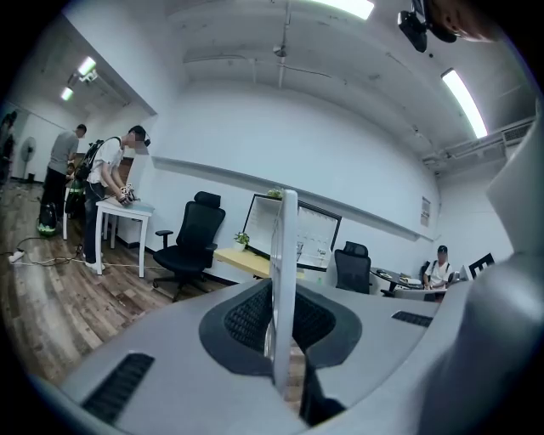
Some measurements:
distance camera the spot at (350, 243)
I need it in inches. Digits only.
55.3

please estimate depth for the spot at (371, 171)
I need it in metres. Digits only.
1.548

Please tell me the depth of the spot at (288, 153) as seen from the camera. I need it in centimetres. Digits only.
148.1

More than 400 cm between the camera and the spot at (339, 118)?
no

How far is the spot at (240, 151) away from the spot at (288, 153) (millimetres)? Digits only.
595

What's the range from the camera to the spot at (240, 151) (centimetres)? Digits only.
144.7

